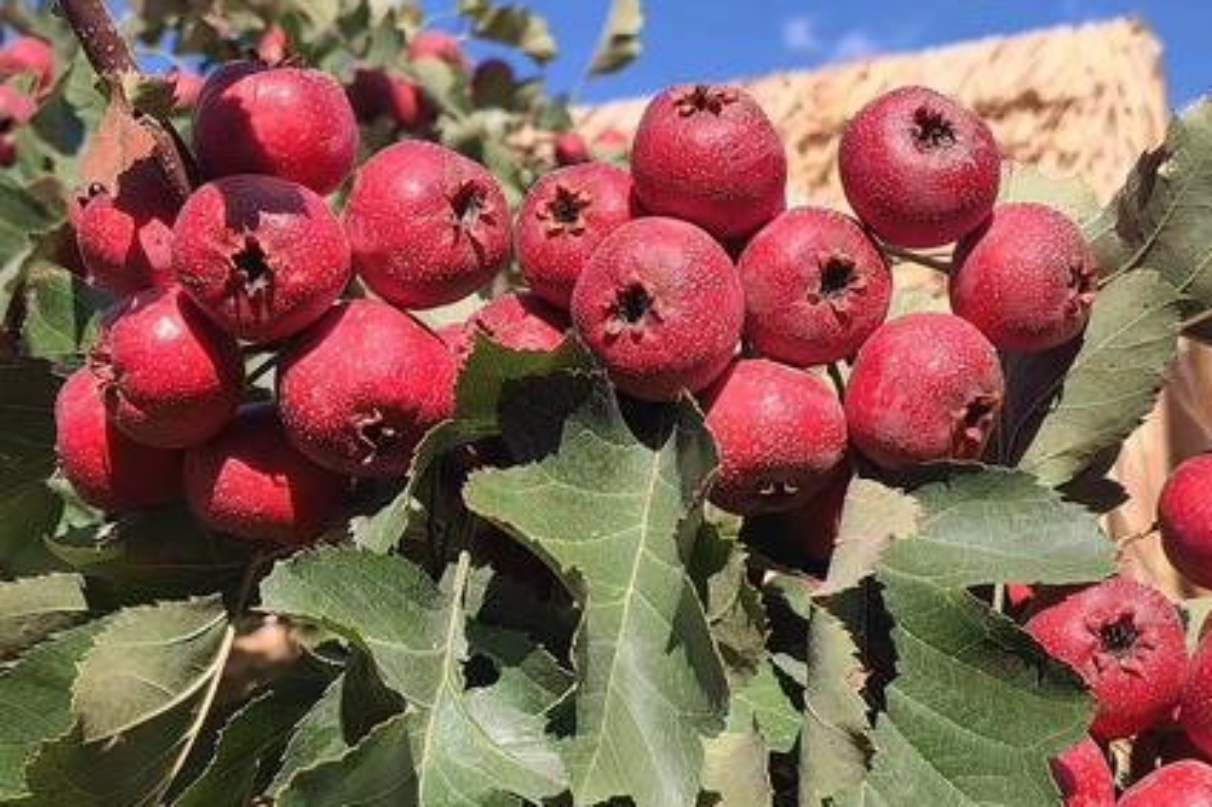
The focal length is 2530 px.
Input: Can you tell how far the red hawthorn fruit at (660, 309) is from the camera? Tell me briefly.
Output: Around 35.5 cm.
Input: How wide do my fingers need to spread to hold the red hawthorn fruit at (660, 309)? Tell me briefly.
Output: 2.4 cm, roughly.
